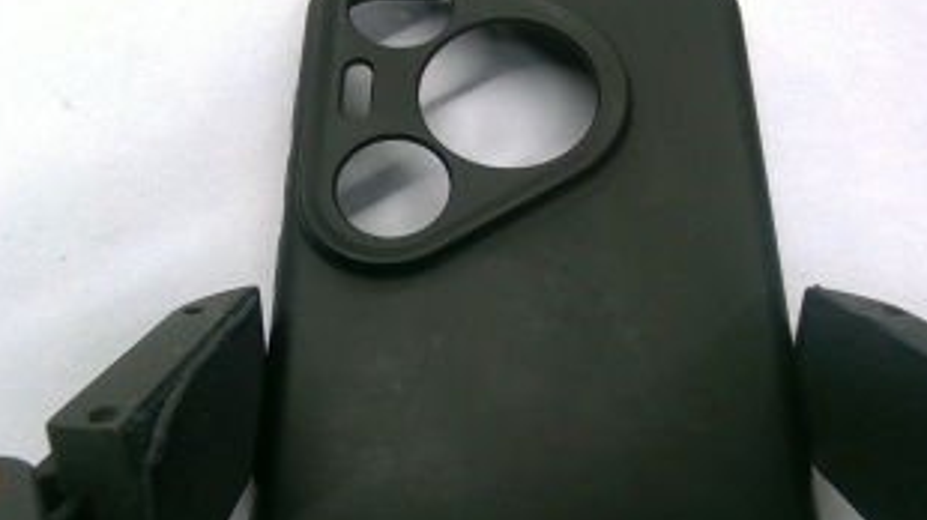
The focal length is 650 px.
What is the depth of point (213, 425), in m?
0.075
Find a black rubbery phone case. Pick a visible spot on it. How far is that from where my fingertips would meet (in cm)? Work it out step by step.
Where the fingertips would meet: pixel (518, 328), depth ≈ 11.2 cm
Black rubbery phone case: pixel (533, 512), depth ≈ 8.1 cm
Forward = object depth − fingertip depth = 8.1 − 11.2 = -3.1 cm
Right of the fingertips ≈ -0.1 cm
Down from the fingertips ≈ 2.3 cm
Total distance = √(forward² + right² + down²) = √((-3.1)² + (-0.1)² + 2.3²) = 3.9 cm
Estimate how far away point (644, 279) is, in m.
0.089
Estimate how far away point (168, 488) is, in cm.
6.6
